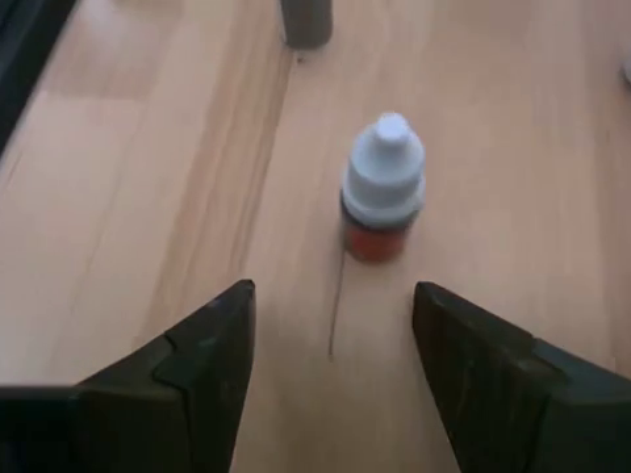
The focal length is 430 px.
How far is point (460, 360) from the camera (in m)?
0.087
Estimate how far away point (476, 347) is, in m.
0.079
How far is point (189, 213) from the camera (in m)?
0.123
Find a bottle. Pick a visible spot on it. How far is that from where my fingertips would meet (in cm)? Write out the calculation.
Where the fingertips would meet: at (339, 308), depth ≈ 10.9 cm
Bottle: at (383, 189), depth ≈ 8.2 cm
Ahead = object depth - fingertip depth = 8.2 - 10.9 = -2.7 cm
Right of the fingertips ≈ 0.6 cm
Down from the fingertips ≈ -2.7 cm
Straight-line distance = √(ahead² + right² + down²) = √((-2.7)² + 0.6² + (-2.7)²) = 3.9 cm
